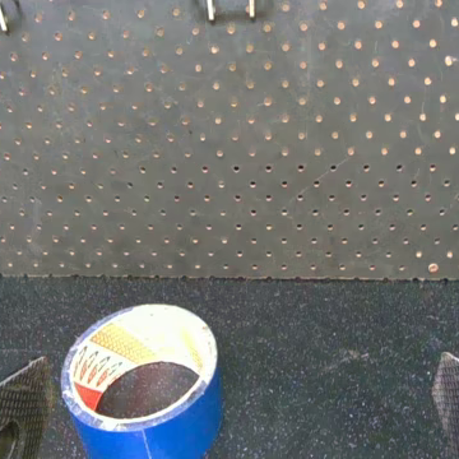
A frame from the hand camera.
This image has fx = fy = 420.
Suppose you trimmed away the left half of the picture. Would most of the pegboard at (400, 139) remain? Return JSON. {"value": "yes"}
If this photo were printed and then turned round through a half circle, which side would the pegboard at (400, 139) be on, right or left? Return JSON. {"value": "left"}
